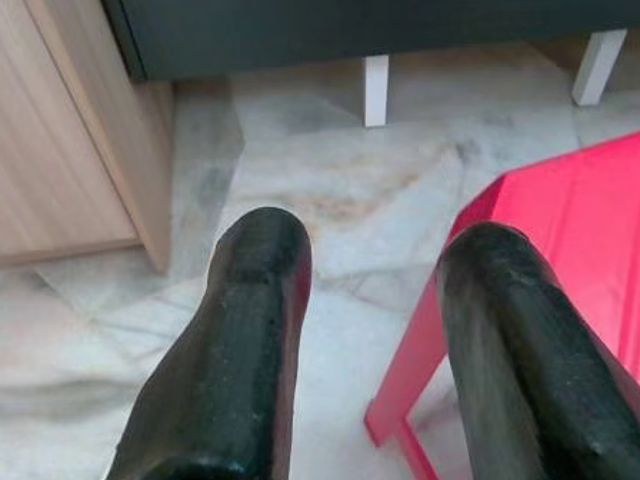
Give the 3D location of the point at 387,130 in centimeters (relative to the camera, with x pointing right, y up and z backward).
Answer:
(12.2, 19.6, -103.4)

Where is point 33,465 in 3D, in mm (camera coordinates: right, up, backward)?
(-345, -271, -702)

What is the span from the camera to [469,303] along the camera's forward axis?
0.085 meters

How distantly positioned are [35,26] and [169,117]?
0.478m

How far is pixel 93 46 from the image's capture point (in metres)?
0.643

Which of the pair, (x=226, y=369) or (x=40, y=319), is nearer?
(x=226, y=369)

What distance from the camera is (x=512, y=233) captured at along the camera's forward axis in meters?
0.097

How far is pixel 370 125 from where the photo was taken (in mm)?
1039

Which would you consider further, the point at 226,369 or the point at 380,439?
the point at 380,439

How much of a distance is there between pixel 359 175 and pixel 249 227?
88.2 cm

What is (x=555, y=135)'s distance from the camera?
3.308ft

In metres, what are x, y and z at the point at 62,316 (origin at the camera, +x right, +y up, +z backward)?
(-0.365, -0.108, -0.823)

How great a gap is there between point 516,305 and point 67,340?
2.712 ft

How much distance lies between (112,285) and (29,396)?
0.598 feet

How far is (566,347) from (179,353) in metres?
0.045

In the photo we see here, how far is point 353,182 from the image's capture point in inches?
37.79

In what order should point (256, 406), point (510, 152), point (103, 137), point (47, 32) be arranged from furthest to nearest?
1. point (510, 152)
2. point (103, 137)
3. point (47, 32)
4. point (256, 406)

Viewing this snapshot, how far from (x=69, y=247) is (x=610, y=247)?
0.683 metres

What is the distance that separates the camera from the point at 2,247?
0.764 metres

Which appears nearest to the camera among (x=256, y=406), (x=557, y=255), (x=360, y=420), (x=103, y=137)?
(x=256, y=406)

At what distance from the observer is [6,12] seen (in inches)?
20.27

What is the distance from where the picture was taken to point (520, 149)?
991mm

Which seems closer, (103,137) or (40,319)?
(103,137)
